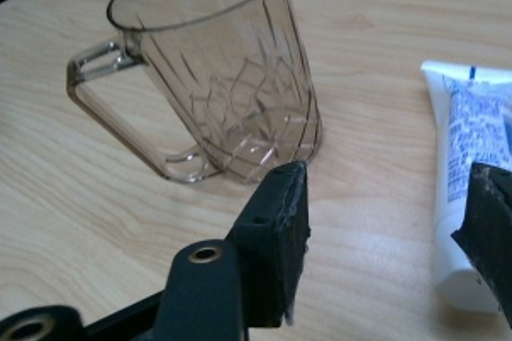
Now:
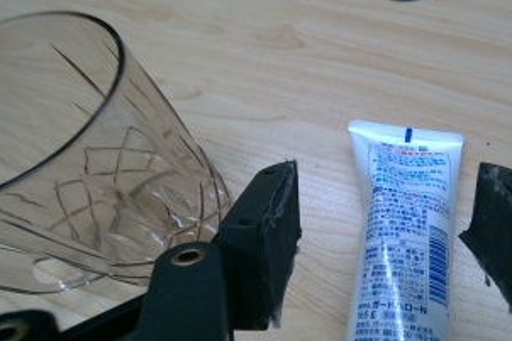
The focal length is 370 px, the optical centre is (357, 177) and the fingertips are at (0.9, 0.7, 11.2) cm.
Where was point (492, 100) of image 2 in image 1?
out of view
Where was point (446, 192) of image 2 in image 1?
[510, 115]
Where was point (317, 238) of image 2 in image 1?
[398, 150]
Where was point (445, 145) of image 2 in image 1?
[504, 80]
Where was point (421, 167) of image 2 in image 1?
[485, 97]
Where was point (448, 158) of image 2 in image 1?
[508, 90]
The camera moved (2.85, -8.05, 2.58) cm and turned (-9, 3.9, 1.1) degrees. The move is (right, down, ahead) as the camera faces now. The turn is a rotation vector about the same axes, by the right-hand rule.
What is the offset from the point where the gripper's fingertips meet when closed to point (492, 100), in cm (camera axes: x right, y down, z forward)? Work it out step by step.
Same point in image 1: out of view, so can't triangulate
Depth ≈ 21.8 cm
Right of the camera = (x - centre x) × depth / focal length = (492 - 357) × 21.8 / 370 = 8.0 cm
Down from the camera = (y - centre y) × depth / focal length = (100 - 177) × 21.8 / 370 = -4.5 cm
Offset = (right, down, depth) - fingertips = (8.0, -4.5, 21.8) - (0.9, 0.7, 11.2) = (7.1, -5.2, 10.6) cm
Between the fingers? no
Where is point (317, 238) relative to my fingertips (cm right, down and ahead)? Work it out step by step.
Same point in image 1: (398, 150)
Lens distortion: small
Corrected for the turn = (398, 150) rotated by (9, -3.9, -1.1) degrees = (372, 90)
Parallax in y = 90 - 238 = -148 px
Pixels from centre = 90 - 177 = -87 px
Depth = (focal length × move down - pixels from centre × move ahead) / parallax = (370 × (-8.05) - (-87) × 2.58) / (-148) = (-2978.5 - (-224.46)) / (-148) = -2754.04 / (-148) = 18.6 cm
Right of the camera = (x - centre x) × depth / focal length = (317 - 357) × 18.6 / 370 = -2.0 cm
Down from the camera = (y - centre y) × depth / focal length = (238 - 177) × 18.6 / 370 = 3.1 cm
Offset = (right, down, depth) - fingertips = (-2.0, 3.1, 18.6) - (0.9, 0.7, 11.2) = (-2.9, 2.4, 7.4) cm
Between the fingers? no
